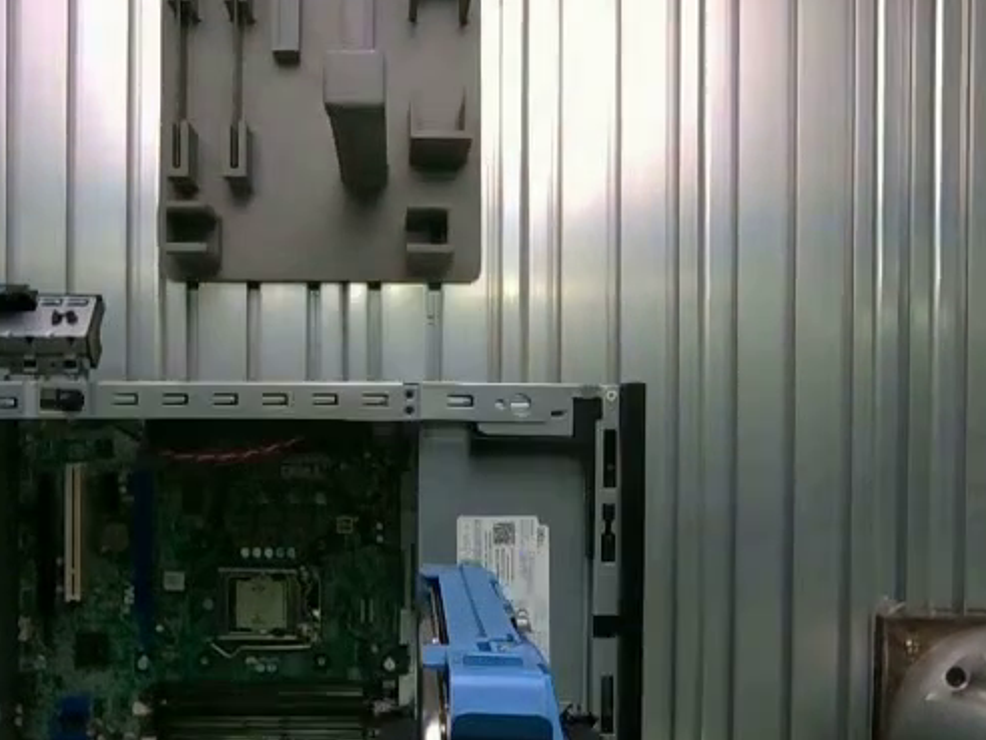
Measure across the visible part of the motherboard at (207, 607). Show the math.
Actual size ≈ 24.5 cm
Edge pixels: (20, 605), (401, 611)
Apparent size = √((401 − 20)² + (611 − 605)²) = 381 px
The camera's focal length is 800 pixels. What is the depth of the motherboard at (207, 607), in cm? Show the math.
Depth = focal length × actual size ÷ apparent size = 800 × 24.5 ÷ 381 = 51.4 cm
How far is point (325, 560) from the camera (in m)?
0.51
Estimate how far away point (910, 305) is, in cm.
53.0
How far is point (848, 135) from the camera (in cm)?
52.8
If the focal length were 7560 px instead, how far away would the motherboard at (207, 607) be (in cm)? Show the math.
Depth = focal length × actual size ÷ apparent size = 7560 × 24.5 ÷ 381 = 486.1 cm
